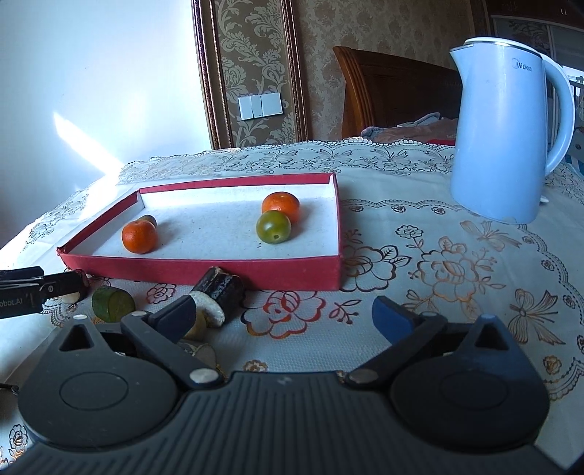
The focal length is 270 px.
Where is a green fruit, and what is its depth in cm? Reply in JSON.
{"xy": [272, 226], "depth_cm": 26.1}
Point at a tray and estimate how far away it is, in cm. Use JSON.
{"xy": [205, 220], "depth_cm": 34.4}
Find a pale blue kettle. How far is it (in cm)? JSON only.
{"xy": [503, 160], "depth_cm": 24.1}
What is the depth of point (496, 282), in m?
0.183
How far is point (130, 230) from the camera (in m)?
0.272
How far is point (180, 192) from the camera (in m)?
0.394
